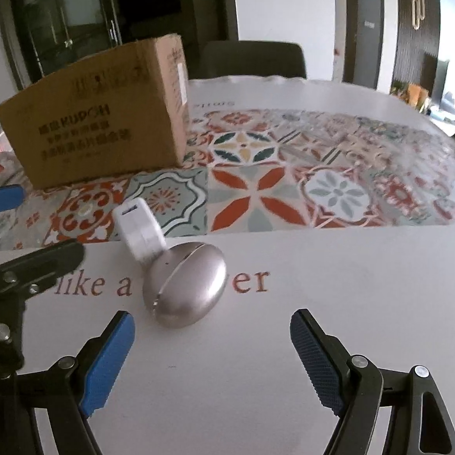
[INFO] distance camera to the silver egg-shaped case at (185, 284) (millimetres): 142
[INFO] the brown cardboard box at (99, 113) depth (from camera) (millimetres): 203
[INFO] the white charger block at (140, 229) est. width (millimetres): 26
[INFO] the silver egg-shaped case at (185, 284) → the tiled-pattern runner at (325, 176) length (millimetres): 199
